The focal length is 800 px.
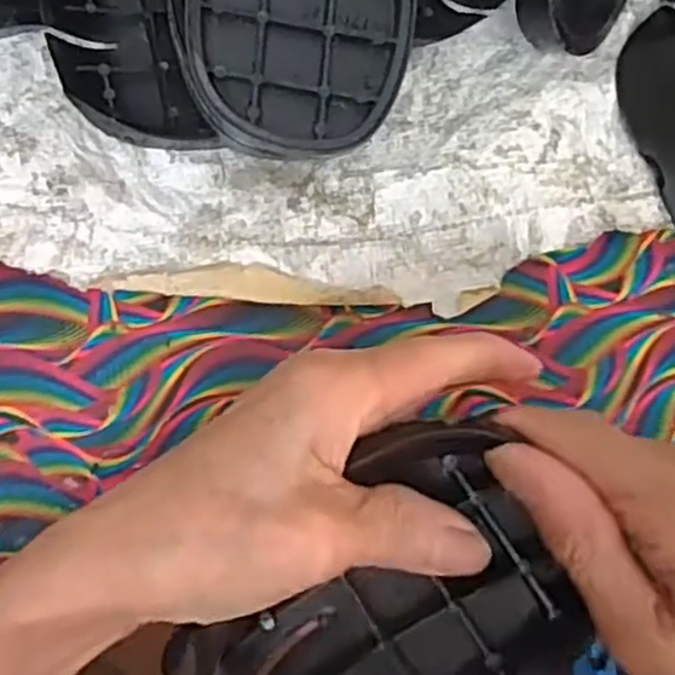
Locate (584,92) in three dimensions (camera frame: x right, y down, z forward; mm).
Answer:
(114, -115, 356)

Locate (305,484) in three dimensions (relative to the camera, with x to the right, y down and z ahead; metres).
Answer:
(-0.010, 0.040, 0.244)

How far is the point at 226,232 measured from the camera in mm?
344

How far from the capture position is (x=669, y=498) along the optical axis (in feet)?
0.773

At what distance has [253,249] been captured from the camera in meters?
0.343

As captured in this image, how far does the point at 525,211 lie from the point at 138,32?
191 mm

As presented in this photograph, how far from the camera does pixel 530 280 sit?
35.8 cm

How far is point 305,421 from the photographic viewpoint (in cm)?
24.3

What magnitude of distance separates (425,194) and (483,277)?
4.4 cm

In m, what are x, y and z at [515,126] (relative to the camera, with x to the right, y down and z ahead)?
(0.080, -0.096, 0.348)

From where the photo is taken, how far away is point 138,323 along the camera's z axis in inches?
13.74

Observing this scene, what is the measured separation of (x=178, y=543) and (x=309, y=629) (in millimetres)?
77

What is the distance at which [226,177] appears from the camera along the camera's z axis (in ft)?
1.152

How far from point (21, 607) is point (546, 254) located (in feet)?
0.793

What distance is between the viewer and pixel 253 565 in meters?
0.237

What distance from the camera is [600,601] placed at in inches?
9.83
